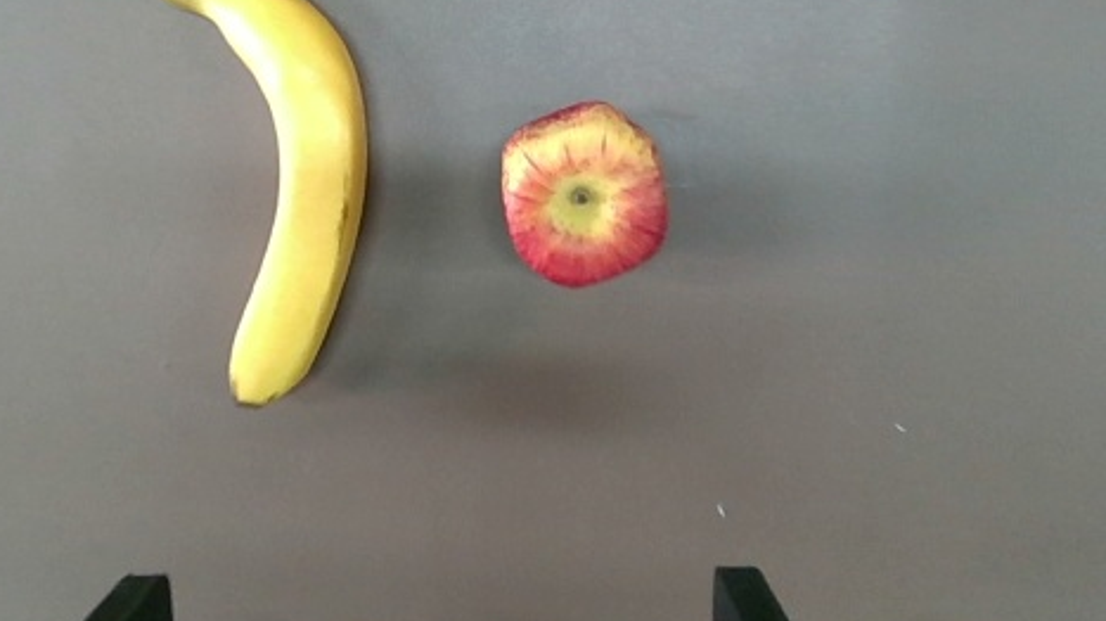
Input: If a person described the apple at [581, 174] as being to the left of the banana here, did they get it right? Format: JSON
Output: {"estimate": "no"}
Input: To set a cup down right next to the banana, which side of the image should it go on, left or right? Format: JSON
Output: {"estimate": "left"}
